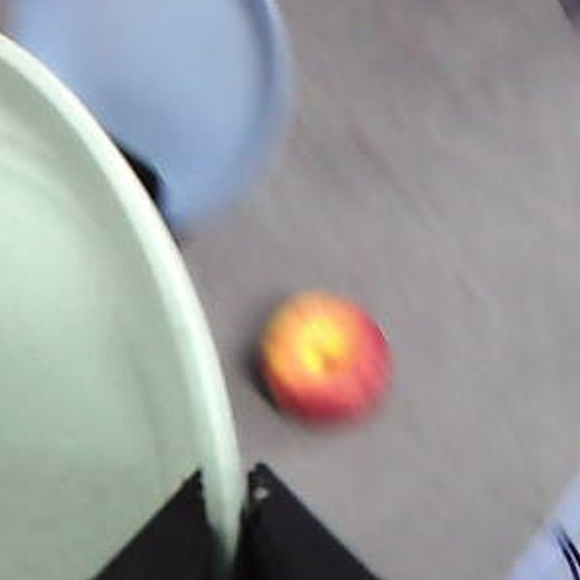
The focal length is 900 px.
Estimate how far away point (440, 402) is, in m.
0.559
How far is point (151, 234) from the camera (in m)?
0.127
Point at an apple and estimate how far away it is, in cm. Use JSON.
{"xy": [325, 351], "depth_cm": 50.5}
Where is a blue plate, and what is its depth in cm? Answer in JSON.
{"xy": [141, 0], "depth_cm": 54.9}
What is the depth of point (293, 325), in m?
0.519
